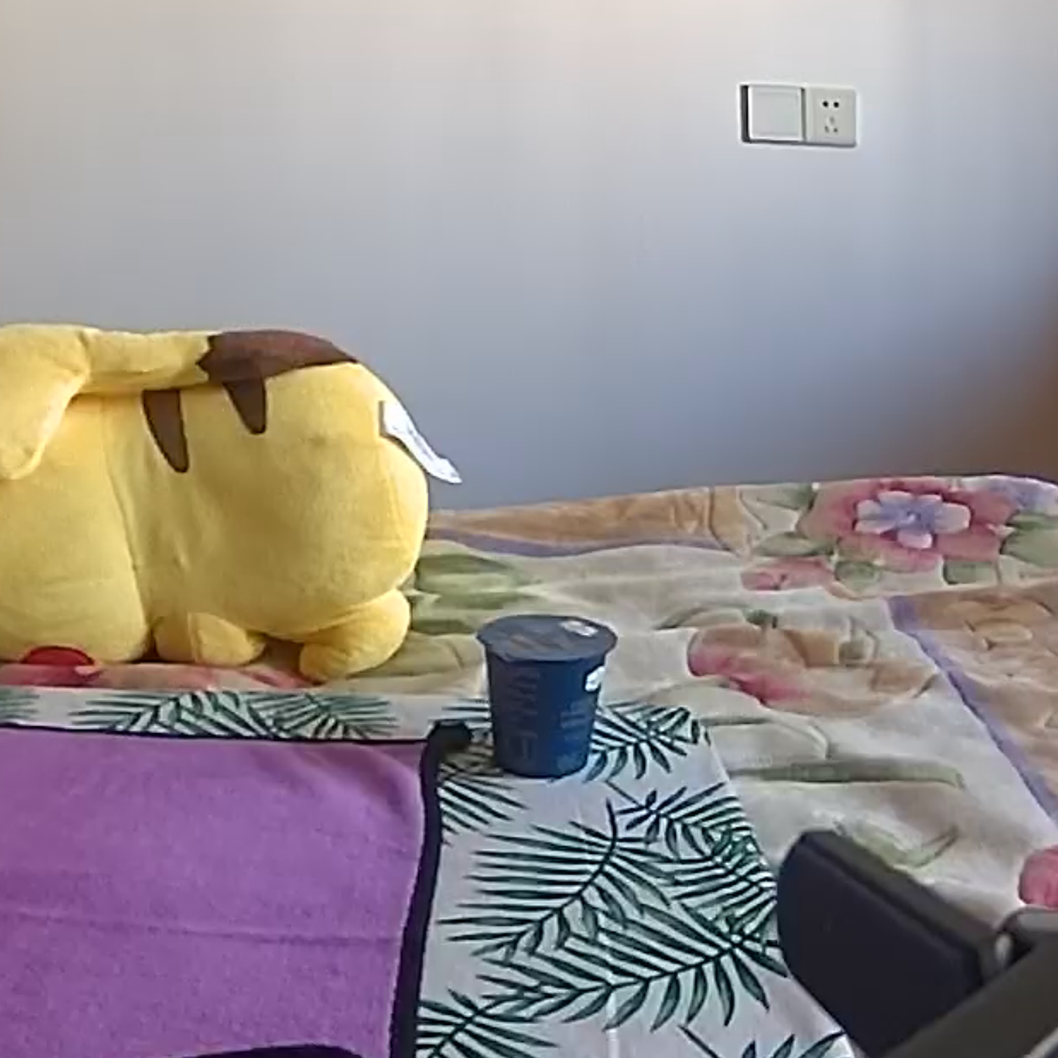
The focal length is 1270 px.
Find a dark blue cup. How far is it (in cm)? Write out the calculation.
Pixel: (545, 665)
Endpoints: (546, 615), (546, 776)
Size in pixels = 776 - 615 = 161 px
True size: about 7.9 cm
Distance = focal length * true size / size in pixels = 1270 * 7.9 / 161 = 62.3 cm
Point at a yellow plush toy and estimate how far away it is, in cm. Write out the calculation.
Pixel: (184, 495)
Endpoints: (63, 645), (64, 325)
Size in pixels = sqrt((64 - 63)^2 + (645 - 325)^2) = 320 px
True size: about 21.4 cm
Distance = focal length * true size / size in pixels = 1270 * 21.4 / 320 = 84.9 cm
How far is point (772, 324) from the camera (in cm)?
173.3
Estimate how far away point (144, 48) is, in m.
1.70
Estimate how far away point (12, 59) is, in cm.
171.7
